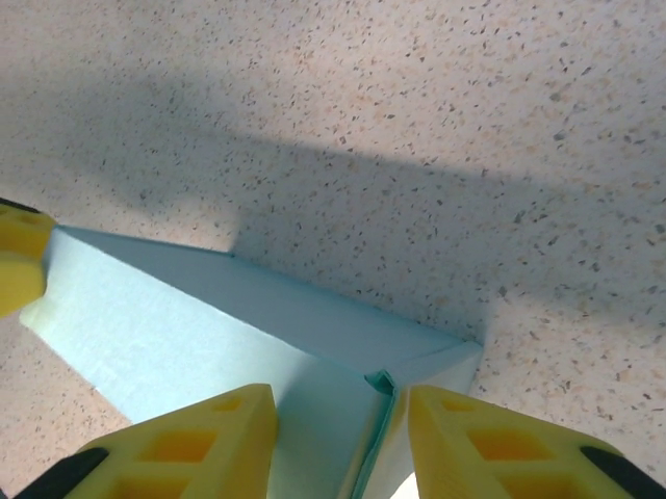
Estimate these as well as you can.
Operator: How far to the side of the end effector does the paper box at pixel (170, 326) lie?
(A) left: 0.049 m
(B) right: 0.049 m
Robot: (A) left: 0.049 m
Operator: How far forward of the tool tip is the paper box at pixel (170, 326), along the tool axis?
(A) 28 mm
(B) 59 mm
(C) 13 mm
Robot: (A) 28 mm
